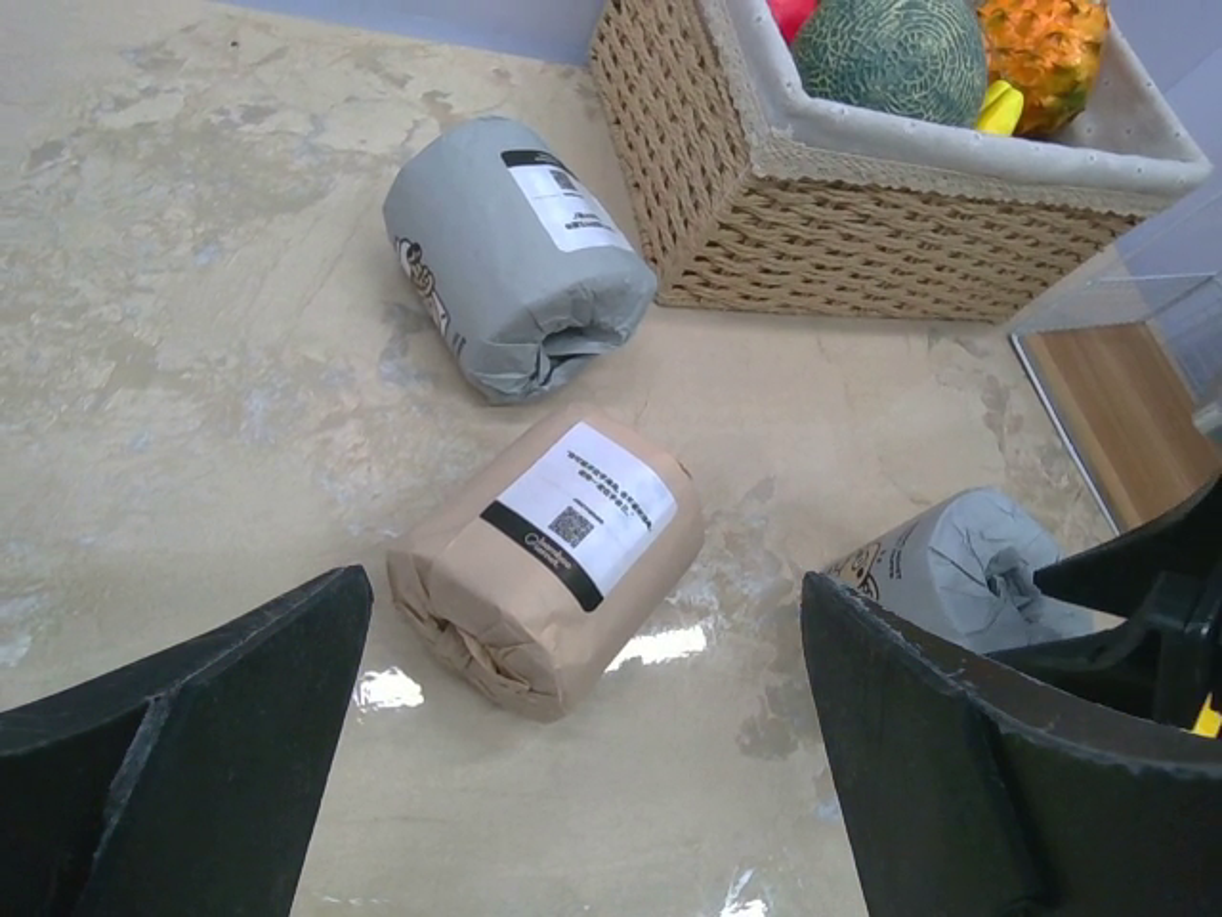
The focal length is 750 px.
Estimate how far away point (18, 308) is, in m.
0.36
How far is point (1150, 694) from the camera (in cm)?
25.9
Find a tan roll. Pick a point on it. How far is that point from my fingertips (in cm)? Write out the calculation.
Where the fingertips would meet: at (581, 587), depth ≈ 14.8 cm
Tan roll: at (537, 572), depth ≈ 29.0 cm
Ahead = object depth − fingertip depth = 29.0 − 14.8 = 14.2 cm
Right of the fingertips ≈ -2.5 cm
Down from the fingertips ≈ 1.7 cm
Straight-line distance = √(ahead² + right² + down²) = √(14.2² + (-2.5)² + 1.7²) = 14.5 cm
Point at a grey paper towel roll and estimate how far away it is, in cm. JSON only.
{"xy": [531, 285], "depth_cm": 36.2}
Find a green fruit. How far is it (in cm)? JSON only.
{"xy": [905, 58], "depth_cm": 39.9}
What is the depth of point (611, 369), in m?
0.48
